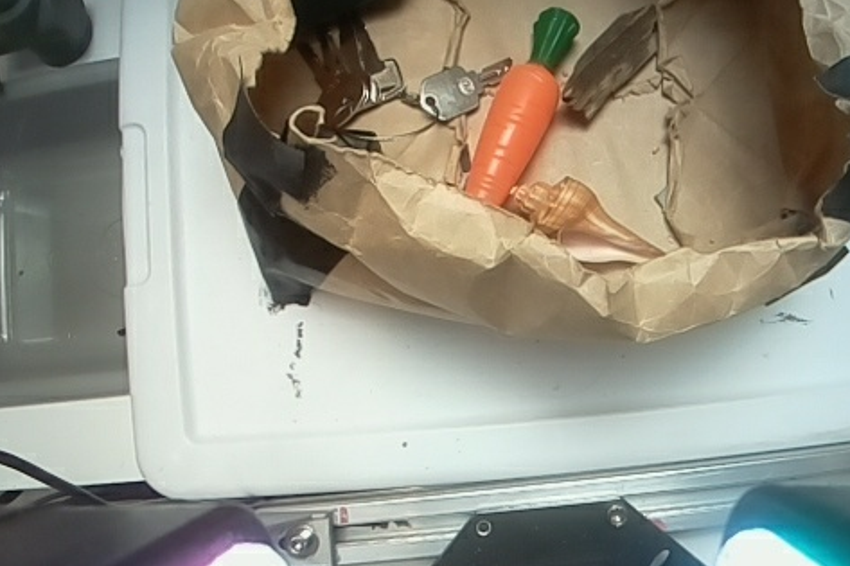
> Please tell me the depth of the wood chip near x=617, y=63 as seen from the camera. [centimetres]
28.3 centimetres.
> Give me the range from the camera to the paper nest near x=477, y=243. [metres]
0.181 metres.
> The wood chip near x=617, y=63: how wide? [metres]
0.023 metres.
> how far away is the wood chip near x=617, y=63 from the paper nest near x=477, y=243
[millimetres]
160 millimetres.
